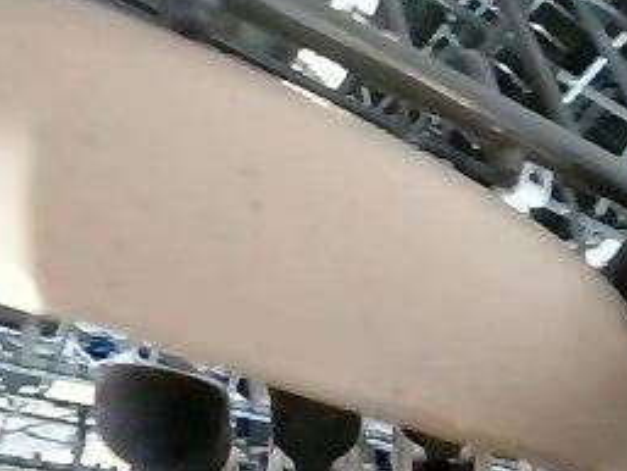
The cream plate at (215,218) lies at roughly 7.1 centimetres from the camera.
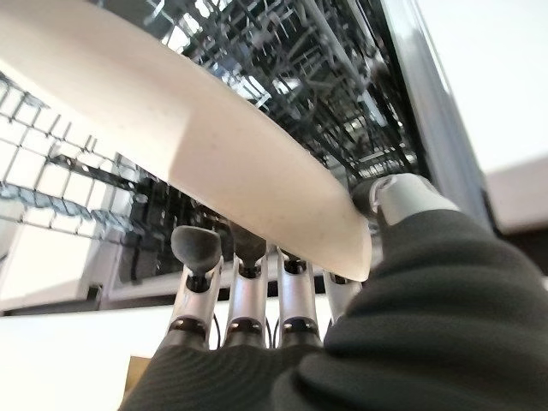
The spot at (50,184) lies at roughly 41.8 centimetres from the camera.
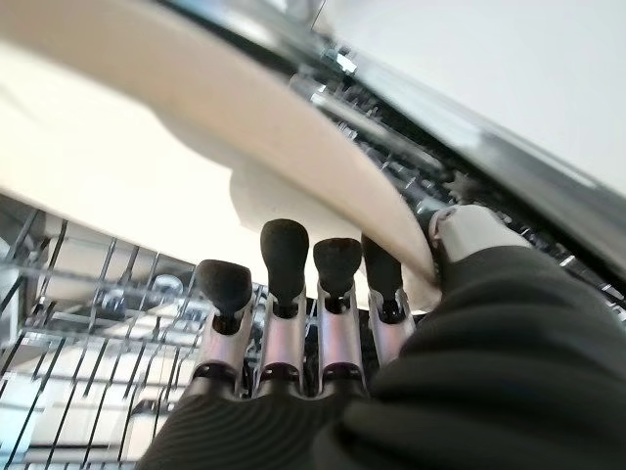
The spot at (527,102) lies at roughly 16.7 centimetres from the camera.
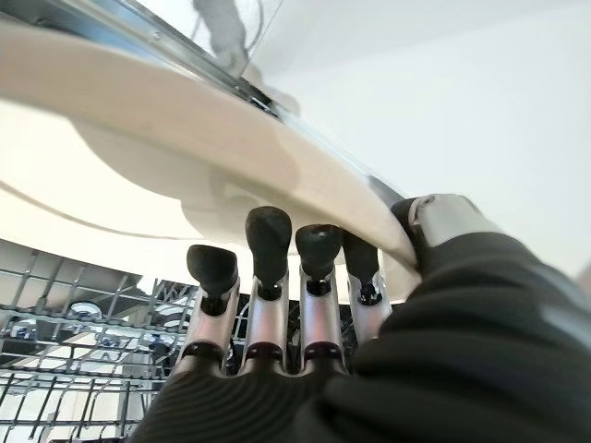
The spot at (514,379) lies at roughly 4.1 centimetres from the camera.
